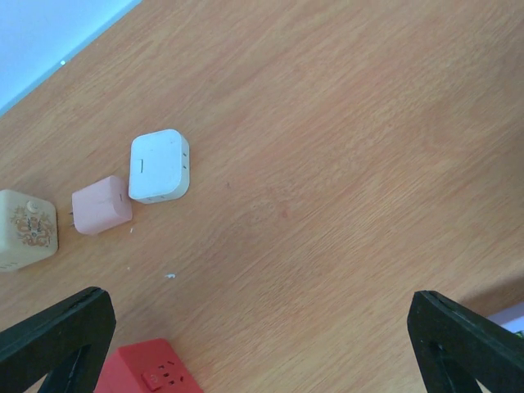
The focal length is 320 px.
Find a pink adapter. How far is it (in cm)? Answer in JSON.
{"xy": [101, 205], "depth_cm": 27.9}
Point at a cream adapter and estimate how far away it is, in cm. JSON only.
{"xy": [26, 228], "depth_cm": 28.2}
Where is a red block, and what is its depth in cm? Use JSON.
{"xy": [146, 372], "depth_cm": 20.4}
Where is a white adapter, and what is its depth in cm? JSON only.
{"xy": [160, 166], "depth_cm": 28.7}
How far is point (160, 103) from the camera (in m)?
0.332
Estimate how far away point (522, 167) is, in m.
0.226
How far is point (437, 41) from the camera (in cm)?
27.2
